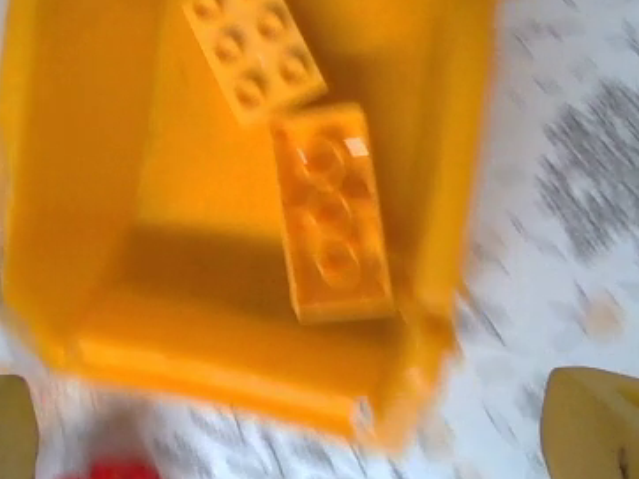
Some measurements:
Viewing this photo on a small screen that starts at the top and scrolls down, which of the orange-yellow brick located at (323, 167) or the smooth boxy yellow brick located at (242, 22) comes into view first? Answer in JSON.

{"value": "the smooth boxy yellow brick"}

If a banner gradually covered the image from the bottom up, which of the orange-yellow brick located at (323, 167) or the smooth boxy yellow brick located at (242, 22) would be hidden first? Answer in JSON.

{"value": "the orange-yellow brick"}

